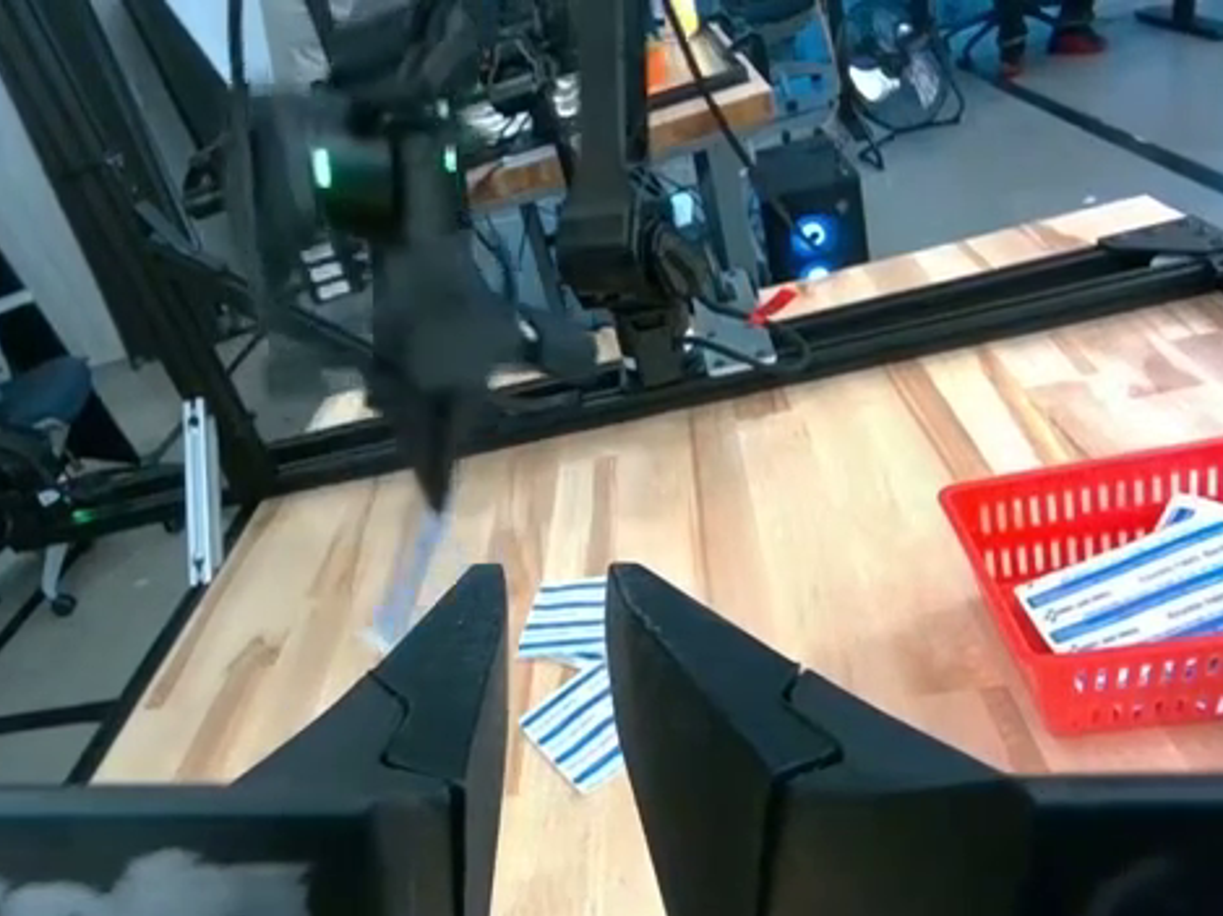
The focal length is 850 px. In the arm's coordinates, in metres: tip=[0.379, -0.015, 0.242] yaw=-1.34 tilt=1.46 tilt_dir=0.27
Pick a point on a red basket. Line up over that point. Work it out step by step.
Red basket: at (1033, 520)
Going straight down, the gripper lands: below the image
Gap right in the image: about 0.180 m
Gap up in the image: about 0.247 m
Image right, in the arm's axes = (cos(yaw), sin(yaw)) = (cos(-1.34), sin(-1.34)) = (0.229, -0.973)
Image up, in the arm's axes = (-sin(yaw), cos(yaw)) = (0.973, 0.229)
Move = gap right * image right + gap up * image up = 0.180 * (0.229, -0.973) + 0.247 * (0.973, 0.229) = (0.282, -0.119) m
New position = tip + move = (0.379, -0.015) + (0.282, -0.119) = (0.661, -0.134) m
Length of the move = sqrt(0.282^2 + (-0.119)^2) = 0.306 m
Lined up already (within 0.02 m)? 0.306 >= 0.02, so no
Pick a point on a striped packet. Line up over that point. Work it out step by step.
Striped packet: at (569, 732)
Going straight down, the gripper lands: below the image
Gap right in the image: about -0.057 m
Gap up in the image: about 0.225 m
Image right, in the arm's axes = (cos(yaw), sin(yaw)) = (cos(-1.34), sin(-1.34)) = (0.229, -0.973)
Image up, in the arm's axes = (-sin(yaw), cos(yaw)) = (0.973, 0.229)
Move = gap right * image right + gap up * image up = -0.057 * (0.229, -0.973) + 0.225 * (0.973, 0.229) = (0.206, 0.107) m
New position = tip + move = (0.379, -0.015) + (0.206, 0.107) = (0.585, 0.092) m
Length of the move = sqrt(0.206^2 + 0.107^2) = 0.232 m
Lined up already (within 0.02 m)? 0.232 >= 0.02, so no
